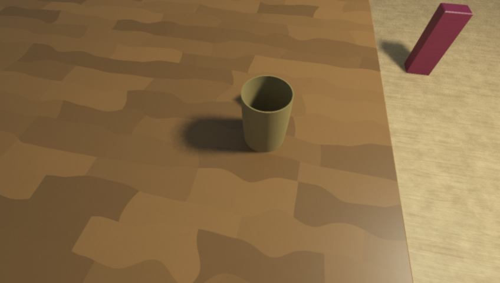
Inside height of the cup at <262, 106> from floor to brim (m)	0.087m
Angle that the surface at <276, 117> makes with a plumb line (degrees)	0°
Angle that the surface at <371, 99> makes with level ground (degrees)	0°
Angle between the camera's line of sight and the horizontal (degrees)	55°
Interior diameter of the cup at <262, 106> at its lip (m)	0.062m
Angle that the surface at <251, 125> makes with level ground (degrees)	89°
